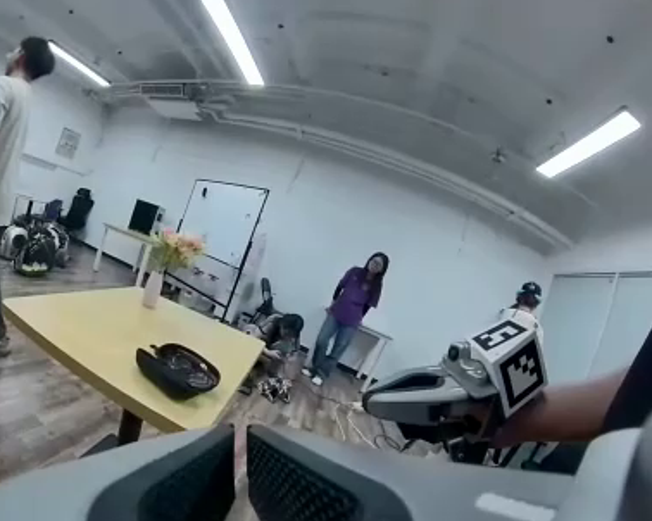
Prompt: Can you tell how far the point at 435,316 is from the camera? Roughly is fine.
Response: About 12 feet.

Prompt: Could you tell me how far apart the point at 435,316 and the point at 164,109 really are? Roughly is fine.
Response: About 18 feet.

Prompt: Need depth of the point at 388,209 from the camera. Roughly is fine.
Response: About 13 feet.

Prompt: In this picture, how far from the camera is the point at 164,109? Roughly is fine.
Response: About 12 feet.

